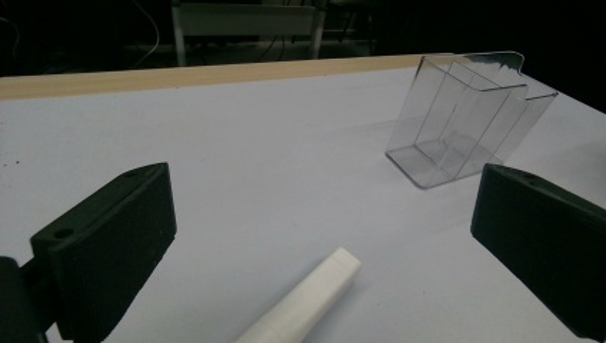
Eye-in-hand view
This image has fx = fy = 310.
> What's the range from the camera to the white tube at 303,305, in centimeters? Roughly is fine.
17 cm
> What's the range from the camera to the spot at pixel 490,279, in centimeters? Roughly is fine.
22 cm
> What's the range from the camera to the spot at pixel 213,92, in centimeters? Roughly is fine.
36 cm
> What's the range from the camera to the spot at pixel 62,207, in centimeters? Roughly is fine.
22 cm
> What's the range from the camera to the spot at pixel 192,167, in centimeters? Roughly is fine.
27 cm
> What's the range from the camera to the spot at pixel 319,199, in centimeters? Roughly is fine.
26 cm
